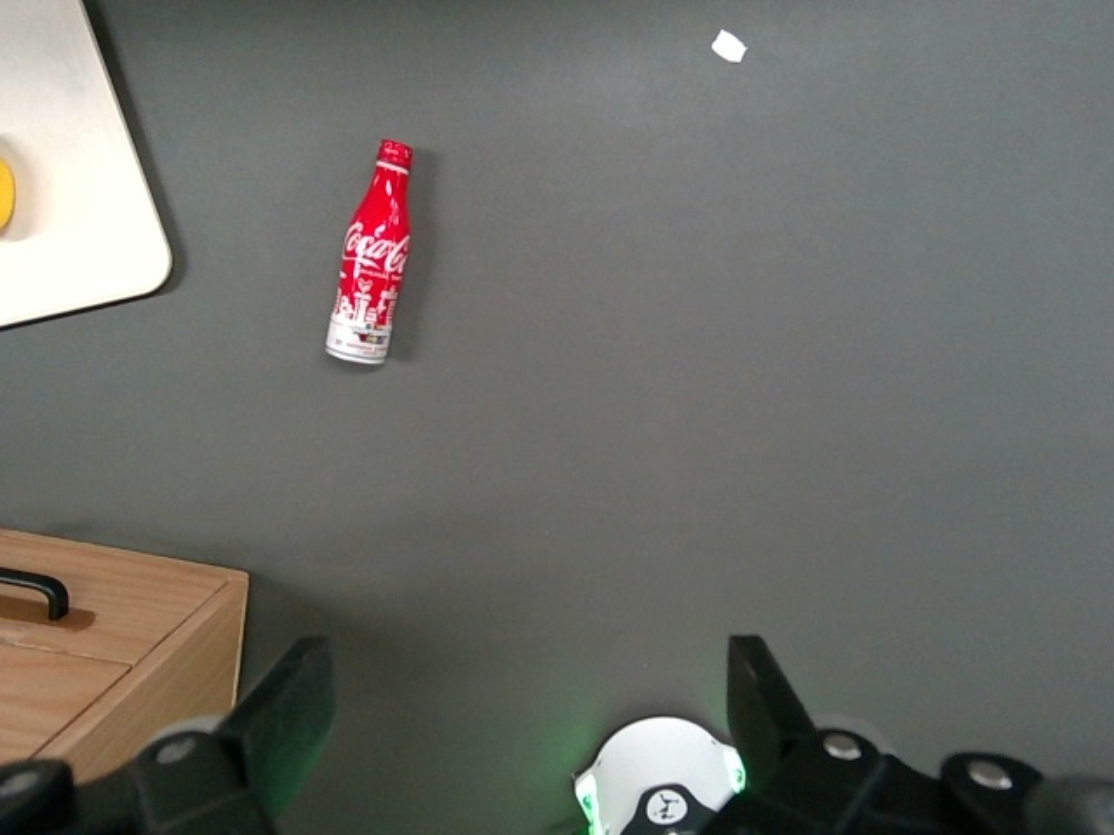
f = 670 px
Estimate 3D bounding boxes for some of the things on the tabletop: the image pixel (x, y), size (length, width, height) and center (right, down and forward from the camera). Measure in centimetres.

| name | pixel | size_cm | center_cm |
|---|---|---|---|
| red coca-cola bottle | [376, 237] | [18.8, 5.2, 4.3] | [-15.6, -14.2, 58.9] |

